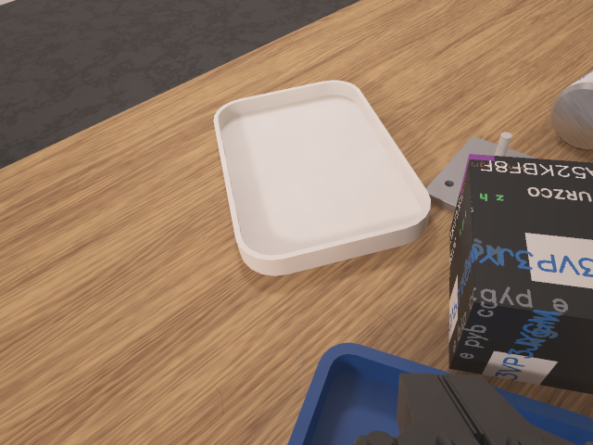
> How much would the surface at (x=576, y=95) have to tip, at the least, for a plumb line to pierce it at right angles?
89°
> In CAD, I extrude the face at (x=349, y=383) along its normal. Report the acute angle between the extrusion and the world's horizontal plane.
90°
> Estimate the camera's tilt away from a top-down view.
43°
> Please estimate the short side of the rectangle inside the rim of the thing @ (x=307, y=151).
157 mm
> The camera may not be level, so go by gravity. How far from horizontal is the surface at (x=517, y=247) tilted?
0°
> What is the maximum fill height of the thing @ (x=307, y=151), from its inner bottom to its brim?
16 mm
